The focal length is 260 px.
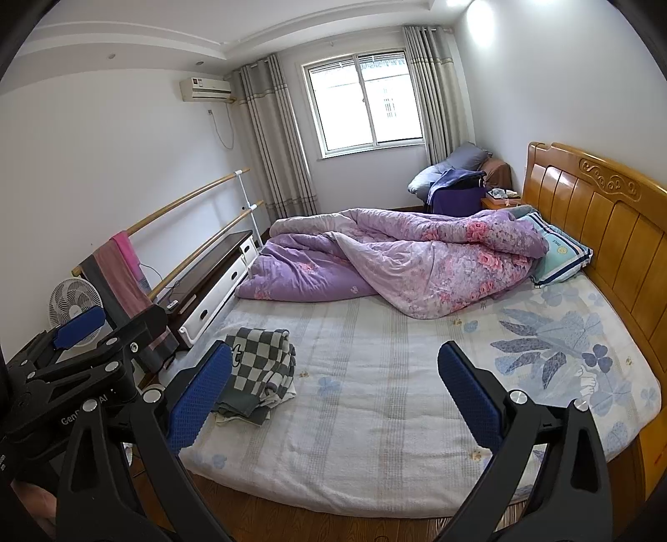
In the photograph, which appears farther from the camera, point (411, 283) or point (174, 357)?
point (174, 357)

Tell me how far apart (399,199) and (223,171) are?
2450mm

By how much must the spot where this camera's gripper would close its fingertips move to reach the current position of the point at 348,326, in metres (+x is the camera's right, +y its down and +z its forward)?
(0.055, 0.202, 0.954)

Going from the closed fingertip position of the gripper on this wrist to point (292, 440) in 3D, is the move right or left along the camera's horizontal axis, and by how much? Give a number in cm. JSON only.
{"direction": "left", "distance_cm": 13.6}

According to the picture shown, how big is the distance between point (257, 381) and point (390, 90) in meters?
3.543

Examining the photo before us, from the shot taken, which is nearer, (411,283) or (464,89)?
(411,283)

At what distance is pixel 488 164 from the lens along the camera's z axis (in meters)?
2.198

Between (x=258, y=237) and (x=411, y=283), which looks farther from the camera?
(x=258, y=237)

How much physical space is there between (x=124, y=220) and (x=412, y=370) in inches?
92.31

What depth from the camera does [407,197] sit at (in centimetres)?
336.9

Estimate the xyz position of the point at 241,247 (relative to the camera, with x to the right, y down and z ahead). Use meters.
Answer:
(-1.047, -0.269, 2.751)

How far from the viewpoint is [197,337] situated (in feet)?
6.100

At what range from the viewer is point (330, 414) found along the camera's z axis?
73.2cm

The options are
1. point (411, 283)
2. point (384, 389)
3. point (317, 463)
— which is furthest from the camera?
point (411, 283)

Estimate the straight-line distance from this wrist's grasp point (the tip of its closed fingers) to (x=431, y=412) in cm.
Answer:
71.6

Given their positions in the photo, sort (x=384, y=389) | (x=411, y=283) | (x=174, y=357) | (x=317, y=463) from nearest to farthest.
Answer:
(x=317, y=463) < (x=384, y=389) < (x=411, y=283) < (x=174, y=357)

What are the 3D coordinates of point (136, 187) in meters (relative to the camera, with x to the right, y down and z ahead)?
(-1.809, -0.759, 1.735)

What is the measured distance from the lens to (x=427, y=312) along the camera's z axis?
3.266 feet

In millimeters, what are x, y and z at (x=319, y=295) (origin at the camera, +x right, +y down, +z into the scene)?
(-79, 122, 1266)

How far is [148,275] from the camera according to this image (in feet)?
6.035

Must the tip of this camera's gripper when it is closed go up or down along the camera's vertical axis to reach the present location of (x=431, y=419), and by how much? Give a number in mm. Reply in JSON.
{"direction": "down", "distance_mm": 404}

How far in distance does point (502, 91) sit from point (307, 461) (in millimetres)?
2990

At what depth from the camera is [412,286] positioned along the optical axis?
1080 mm

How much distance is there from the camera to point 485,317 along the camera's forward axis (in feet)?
3.016

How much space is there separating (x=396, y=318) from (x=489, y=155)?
238.6cm

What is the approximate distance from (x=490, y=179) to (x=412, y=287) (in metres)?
1.825

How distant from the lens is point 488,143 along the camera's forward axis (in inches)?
92.67
